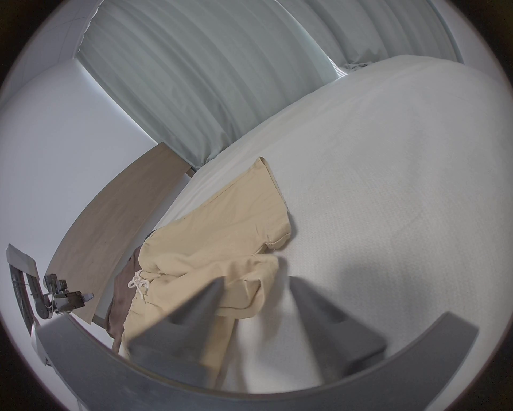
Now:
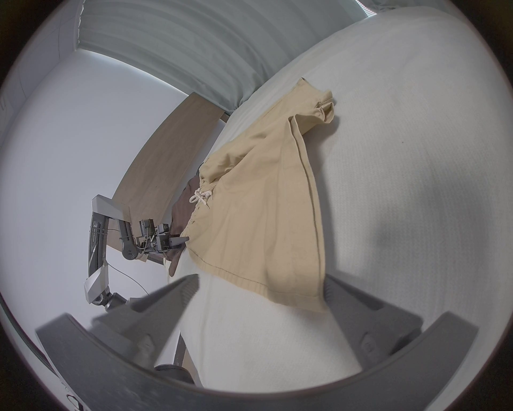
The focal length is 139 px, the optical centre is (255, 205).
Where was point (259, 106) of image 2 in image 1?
[217, 176]
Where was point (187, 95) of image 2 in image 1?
[156, 143]
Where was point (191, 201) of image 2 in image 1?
[129, 285]
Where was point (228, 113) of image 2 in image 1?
[194, 169]
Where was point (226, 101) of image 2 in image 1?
[193, 156]
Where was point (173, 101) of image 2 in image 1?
[142, 147]
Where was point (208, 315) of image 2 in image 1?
out of view
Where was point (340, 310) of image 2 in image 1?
on the gripper
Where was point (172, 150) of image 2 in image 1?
[128, 203]
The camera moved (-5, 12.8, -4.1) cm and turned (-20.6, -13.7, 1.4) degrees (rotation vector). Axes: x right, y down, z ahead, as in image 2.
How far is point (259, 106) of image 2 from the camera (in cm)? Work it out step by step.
Same point in image 1: (217, 176)
Lens distortion: too large to triangulate
Depth ≈ 51.0 cm
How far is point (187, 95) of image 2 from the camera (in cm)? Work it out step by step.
Same point in image 1: (156, 143)
Lens distortion: too large to triangulate
Depth ≈ 108.7 cm
